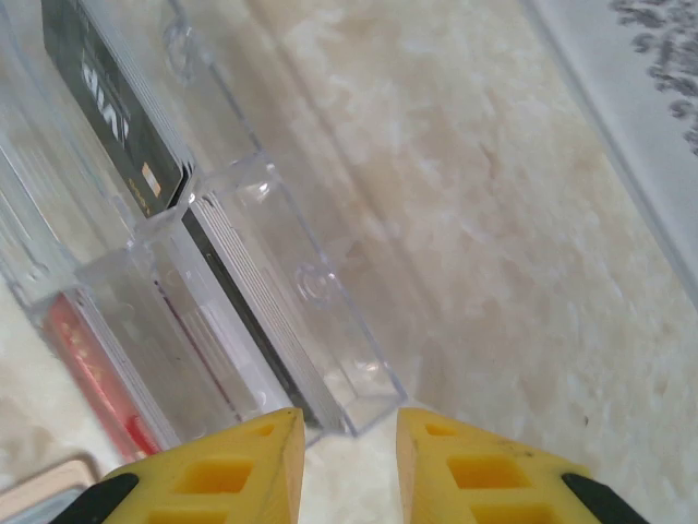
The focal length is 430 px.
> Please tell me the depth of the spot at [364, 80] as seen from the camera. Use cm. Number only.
28.0
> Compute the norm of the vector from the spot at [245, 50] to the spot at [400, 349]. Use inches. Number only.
7.9
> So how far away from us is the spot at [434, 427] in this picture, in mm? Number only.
81
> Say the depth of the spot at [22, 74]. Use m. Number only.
0.208
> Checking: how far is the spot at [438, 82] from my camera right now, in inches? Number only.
11.9
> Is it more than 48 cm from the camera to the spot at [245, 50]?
No
